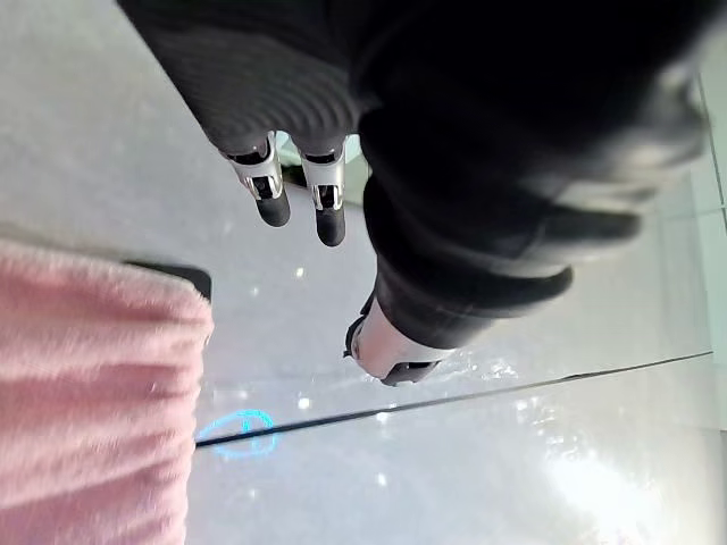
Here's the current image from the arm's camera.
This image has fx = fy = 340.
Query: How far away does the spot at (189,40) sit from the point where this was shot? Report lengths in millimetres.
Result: 63
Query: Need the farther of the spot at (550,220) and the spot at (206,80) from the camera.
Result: spot at (206,80)
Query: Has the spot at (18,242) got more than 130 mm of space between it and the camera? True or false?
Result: True
